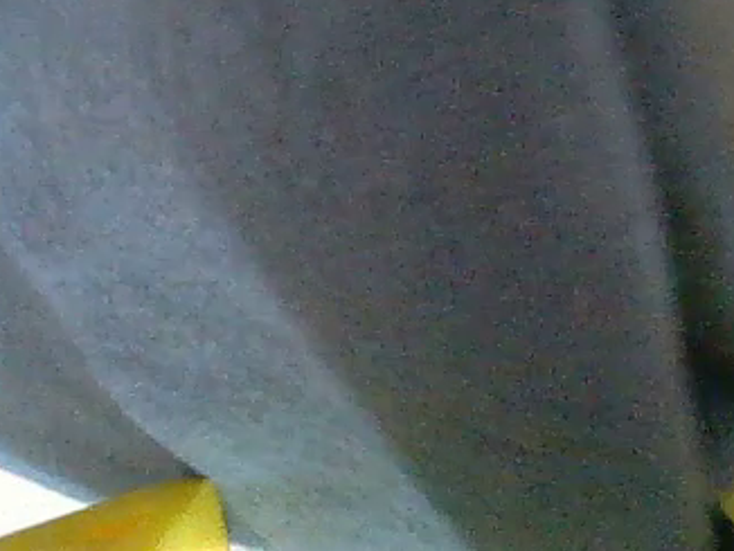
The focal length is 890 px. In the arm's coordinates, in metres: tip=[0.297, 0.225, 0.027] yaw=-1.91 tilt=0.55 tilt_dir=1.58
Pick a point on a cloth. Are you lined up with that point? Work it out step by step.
Cloth: pixel (215, 106)
Where the gripper would land: (447, 522)
Error right in the picture ~ -0.019 m
Error up in the picture ~ 0.046 m
Picture right, in the arm's axes = (cos(yaw), sin(yaw)) = (cos(-1.91), sin(-1.91)) = (-0.333, -0.943)
Picture up, in the arm's axes = (-sin(yaw), cos(yaw)) = (0.943, -0.333)
Move = error right * picture right + error up * picture up = -0.019 * (-0.333, -0.943) + 0.046 * (0.943, -0.333) = (0.050, 0.003) m
New position = tip + move = (0.297, 0.225) + (0.050, 0.003) = (0.347, 0.228) m
Length of the move = sqrt(0.050**2 + 0.003**2) = 0.050 m
Lined up (within 0.02 m)? 0.050 >= 0.02, so no
